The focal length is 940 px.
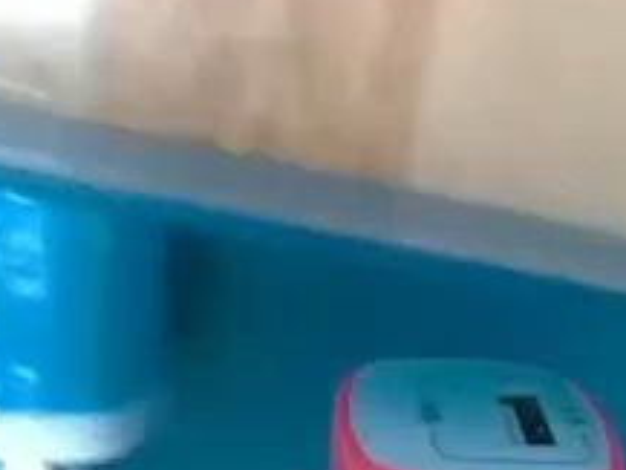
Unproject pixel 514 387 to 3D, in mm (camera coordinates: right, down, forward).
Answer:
(21, 16, 96)

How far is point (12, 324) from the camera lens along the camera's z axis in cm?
10.9

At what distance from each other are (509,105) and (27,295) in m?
0.072

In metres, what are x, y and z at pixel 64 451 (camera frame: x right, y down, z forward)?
(-0.030, 0.026, 0.113)

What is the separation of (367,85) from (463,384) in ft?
0.180

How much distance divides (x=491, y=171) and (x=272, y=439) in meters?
0.054

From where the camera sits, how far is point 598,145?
138 millimetres

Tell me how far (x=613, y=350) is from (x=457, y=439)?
0.219ft

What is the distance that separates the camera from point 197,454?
148 mm

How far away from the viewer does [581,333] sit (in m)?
0.143

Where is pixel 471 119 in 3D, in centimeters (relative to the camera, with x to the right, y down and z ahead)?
(2.3, -1.6, 13.7)

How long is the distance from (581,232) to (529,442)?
2.43 inches

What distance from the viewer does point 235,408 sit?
5.74 inches

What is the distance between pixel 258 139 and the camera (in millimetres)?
138

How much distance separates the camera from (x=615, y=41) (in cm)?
13.5

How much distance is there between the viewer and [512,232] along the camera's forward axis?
0.138 meters

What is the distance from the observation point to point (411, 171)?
0.454 ft

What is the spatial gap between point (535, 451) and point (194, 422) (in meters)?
0.073
